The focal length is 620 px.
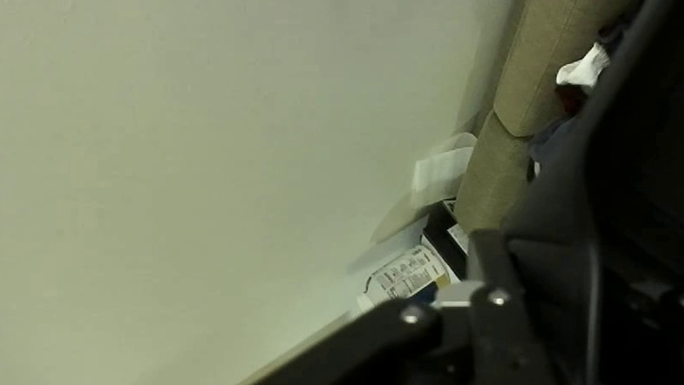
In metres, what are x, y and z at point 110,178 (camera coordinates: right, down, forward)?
(-0.367, -0.022, 1.037)

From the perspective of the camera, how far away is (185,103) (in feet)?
3.318

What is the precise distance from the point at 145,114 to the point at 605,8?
0.772 meters

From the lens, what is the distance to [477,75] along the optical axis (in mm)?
1585

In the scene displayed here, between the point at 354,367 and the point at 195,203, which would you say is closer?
the point at 354,367

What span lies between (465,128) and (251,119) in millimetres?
860

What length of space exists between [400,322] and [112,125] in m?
0.915

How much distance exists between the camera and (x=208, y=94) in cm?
103.3

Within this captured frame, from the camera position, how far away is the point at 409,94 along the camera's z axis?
1.447 metres

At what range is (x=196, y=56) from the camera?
954 millimetres

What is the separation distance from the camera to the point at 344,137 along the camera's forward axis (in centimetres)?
140.3

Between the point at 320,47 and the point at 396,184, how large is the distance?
84.8cm

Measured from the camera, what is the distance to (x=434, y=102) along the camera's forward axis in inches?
61.74

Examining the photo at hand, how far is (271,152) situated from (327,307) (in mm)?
1237

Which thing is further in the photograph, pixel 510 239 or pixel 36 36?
pixel 36 36

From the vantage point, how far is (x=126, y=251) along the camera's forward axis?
47.64 inches

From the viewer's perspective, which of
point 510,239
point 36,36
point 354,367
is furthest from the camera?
point 36,36

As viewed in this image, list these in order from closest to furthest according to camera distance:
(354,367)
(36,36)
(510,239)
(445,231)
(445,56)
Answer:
1. (354,367)
2. (510,239)
3. (36,36)
4. (445,56)
5. (445,231)

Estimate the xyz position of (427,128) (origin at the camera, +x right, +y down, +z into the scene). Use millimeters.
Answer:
(232, -173, 1675)

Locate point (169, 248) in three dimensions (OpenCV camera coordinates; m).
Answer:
(-0.343, 0.113, 1.292)

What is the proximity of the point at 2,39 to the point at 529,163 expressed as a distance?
1.136 metres

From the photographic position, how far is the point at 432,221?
90.65 inches

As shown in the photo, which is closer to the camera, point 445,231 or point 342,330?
point 342,330
